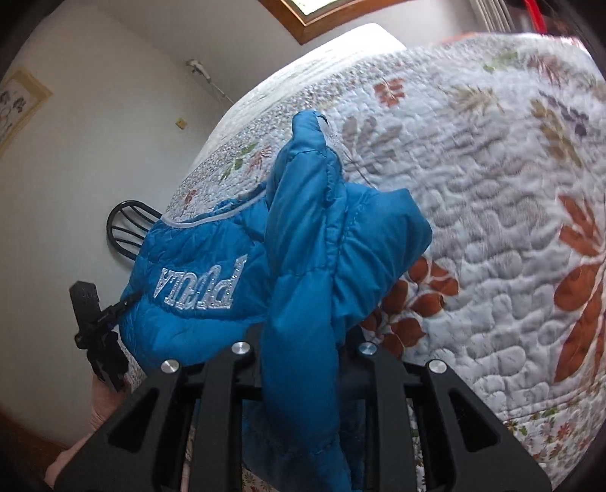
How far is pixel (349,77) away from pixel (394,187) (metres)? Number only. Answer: 0.349
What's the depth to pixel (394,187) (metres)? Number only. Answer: 0.202
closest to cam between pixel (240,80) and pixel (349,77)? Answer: pixel (349,77)
